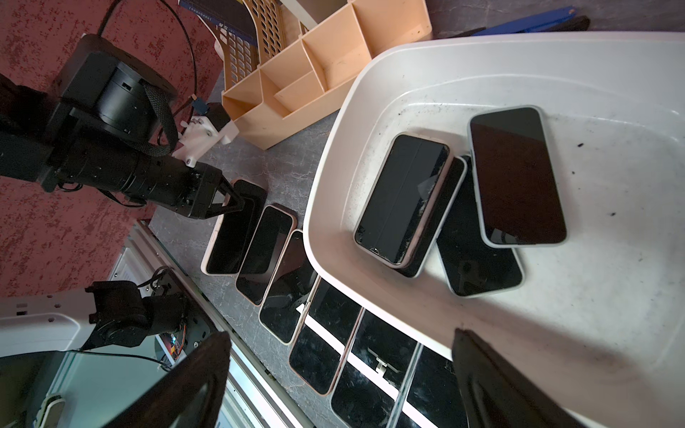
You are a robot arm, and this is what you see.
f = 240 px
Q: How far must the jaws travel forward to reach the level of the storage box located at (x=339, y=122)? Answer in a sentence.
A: Only counting the approach direction, the storage box located at (x=339, y=122) is forward of the fingertip plane by 26.0 cm.
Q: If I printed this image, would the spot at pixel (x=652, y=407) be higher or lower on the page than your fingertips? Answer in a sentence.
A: In the image, the spot at pixel (x=652, y=407) appears lower than the fingertips.
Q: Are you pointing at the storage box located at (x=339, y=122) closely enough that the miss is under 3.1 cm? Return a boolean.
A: False
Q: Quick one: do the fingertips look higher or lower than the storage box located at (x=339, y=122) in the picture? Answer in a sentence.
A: The fingertips are lower in the picture.
